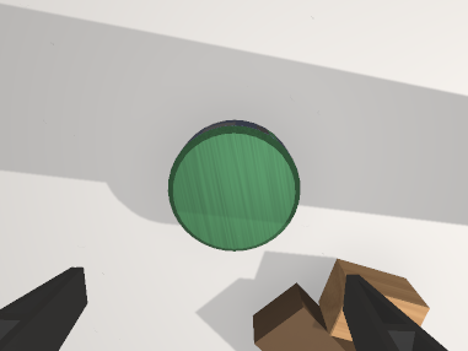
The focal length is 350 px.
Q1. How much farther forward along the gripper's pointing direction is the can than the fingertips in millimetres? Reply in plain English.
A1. Around 111 mm to go.

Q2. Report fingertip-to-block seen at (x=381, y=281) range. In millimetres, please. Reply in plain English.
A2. About 189 mm.

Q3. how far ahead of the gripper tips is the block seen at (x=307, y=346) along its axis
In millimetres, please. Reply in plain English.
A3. Around 116 mm forward.

